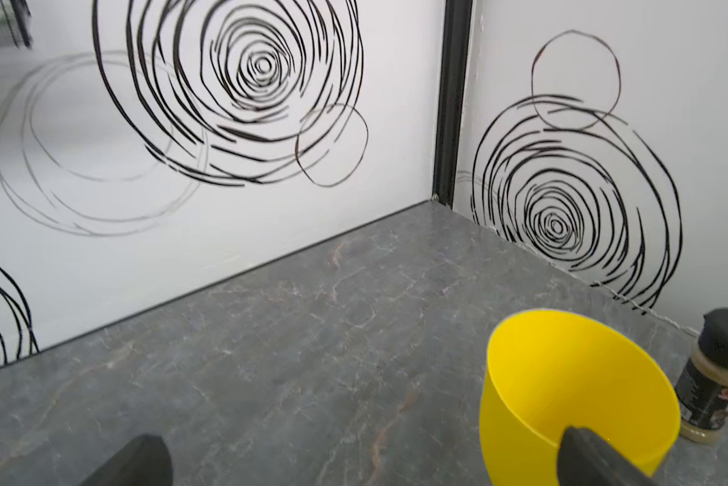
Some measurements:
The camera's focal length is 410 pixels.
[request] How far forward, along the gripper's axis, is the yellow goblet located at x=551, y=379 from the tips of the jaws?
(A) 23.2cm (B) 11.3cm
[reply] (B) 11.3cm
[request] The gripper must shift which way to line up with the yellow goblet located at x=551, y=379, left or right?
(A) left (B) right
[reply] (B) right
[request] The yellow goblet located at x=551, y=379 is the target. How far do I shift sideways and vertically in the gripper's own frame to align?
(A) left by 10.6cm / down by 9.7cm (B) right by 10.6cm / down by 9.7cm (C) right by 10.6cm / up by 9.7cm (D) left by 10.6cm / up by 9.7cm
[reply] (B) right by 10.6cm / down by 9.7cm
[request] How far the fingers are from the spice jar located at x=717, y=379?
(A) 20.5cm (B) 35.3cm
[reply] (B) 35.3cm
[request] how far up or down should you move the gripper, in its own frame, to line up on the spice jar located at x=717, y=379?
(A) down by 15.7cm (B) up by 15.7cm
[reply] (A) down by 15.7cm
